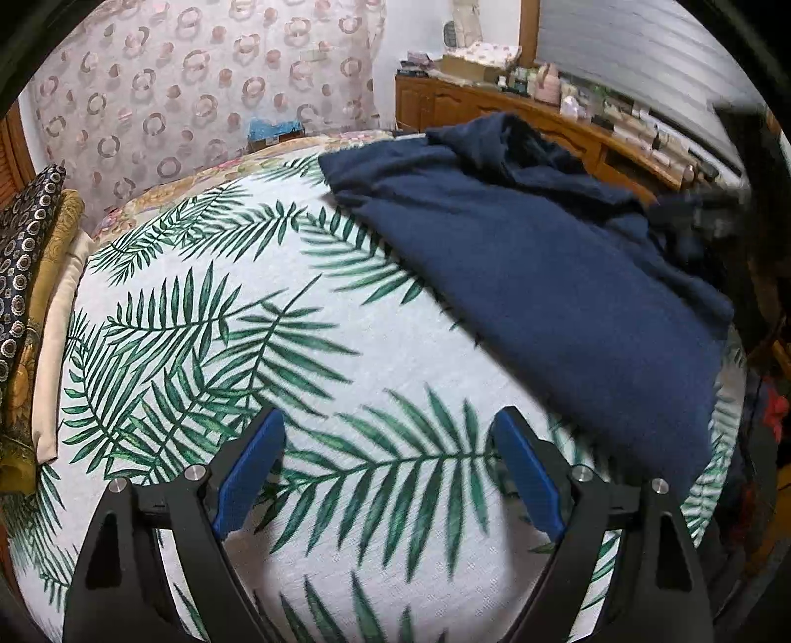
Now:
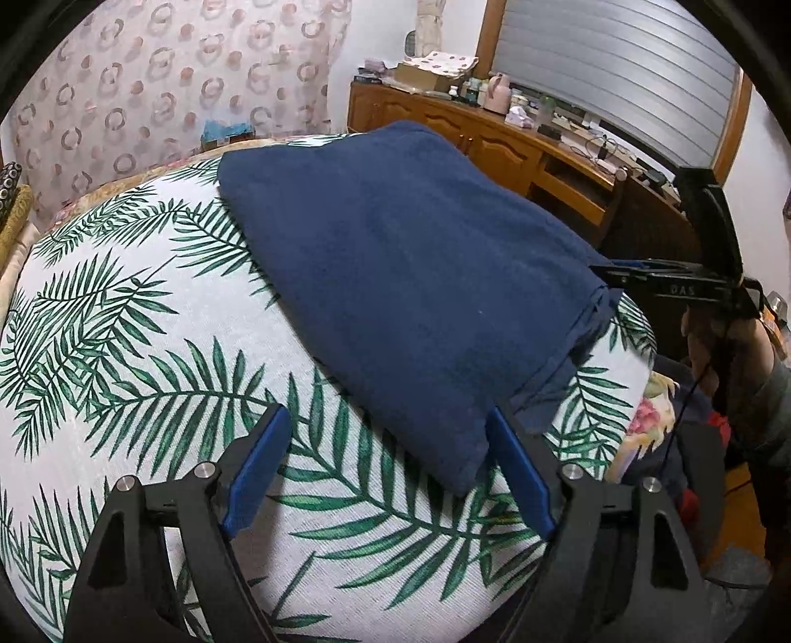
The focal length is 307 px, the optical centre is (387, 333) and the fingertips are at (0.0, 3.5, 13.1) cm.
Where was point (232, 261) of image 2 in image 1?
[407, 284]
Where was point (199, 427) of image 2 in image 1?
[440, 498]
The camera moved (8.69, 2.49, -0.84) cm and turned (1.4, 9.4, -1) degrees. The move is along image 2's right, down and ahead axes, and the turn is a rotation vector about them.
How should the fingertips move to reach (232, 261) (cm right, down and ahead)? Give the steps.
Match in image 1: (407, 284)
Lens distortion: too large to triangulate
Estimated depth ≈ 18.4 cm
Right of the camera ≈ -10.4 cm
Down from the camera ≈ -4.9 cm
Offset = (right, down, depth) − fingertips = (-10.4, -4.9, 18.4) − (0.0, 3.5, 13.1) = (-10.4, -8.4, 5.3) cm
Between the fingers? no
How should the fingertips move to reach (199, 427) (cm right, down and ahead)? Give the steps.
Match in image 1: (440, 498)
Lens distortion: too large to triangulate
Estimated depth ≈ 11.5 cm
Right of the camera ≈ -8.5 cm
Down from the camera ≈ 4.2 cm
Offset = (right, down, depth) − fingertips = (-8.5, 4.2, 11.5) − (0.0, 3.5, 13.1) = (-8.5, 0.7, -1.6) cm
Between the fingers? no
